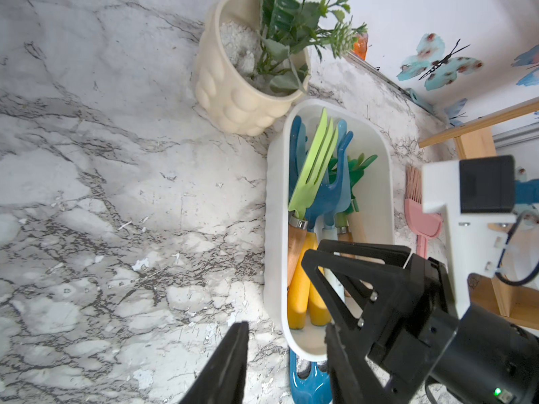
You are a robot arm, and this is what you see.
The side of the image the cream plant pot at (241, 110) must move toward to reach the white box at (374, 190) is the right.
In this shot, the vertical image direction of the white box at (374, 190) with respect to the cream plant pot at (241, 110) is down.
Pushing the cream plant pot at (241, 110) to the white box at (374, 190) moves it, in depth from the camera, farther
